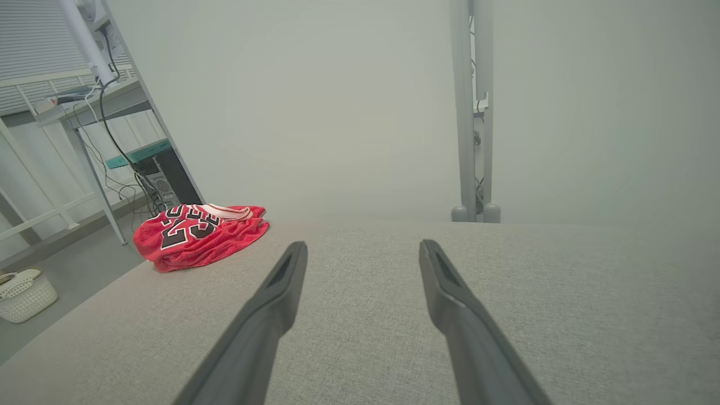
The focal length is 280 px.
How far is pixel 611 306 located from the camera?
232mm

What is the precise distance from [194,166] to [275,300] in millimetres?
1108

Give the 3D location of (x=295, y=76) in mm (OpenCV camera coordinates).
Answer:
(-161, -319, 708)

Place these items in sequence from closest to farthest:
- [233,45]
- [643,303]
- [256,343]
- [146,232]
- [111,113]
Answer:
1. [256,343]
2. [643,303]
3. [146,232]
4. [233,45]
5. [111,113]

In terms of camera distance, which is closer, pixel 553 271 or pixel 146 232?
pixel 553 271

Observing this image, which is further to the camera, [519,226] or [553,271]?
[519,226]

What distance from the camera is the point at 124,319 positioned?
1.230 feet

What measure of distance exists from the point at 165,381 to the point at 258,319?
0.294 m

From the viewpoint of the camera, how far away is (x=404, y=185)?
74.2 cm

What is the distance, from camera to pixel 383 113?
0.671m

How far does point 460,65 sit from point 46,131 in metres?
2.512

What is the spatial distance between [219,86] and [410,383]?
87.9 cm

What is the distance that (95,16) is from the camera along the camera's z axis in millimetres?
863

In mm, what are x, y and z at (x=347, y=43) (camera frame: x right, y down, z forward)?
(-24, -357, 625)

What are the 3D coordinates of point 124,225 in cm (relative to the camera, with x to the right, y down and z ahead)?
(-154.5, 15.5, 181.0)

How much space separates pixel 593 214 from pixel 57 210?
2793 millimetres

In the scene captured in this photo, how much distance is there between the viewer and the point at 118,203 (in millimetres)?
1910

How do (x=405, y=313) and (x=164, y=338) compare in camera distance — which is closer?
(x=405, y=313)

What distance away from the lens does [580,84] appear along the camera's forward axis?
0.502 m

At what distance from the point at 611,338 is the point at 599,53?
0.505 metres

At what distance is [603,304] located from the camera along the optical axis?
234 mm

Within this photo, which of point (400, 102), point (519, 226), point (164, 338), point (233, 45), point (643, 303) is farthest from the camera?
point (233, 45)

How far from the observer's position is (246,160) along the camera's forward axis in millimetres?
907
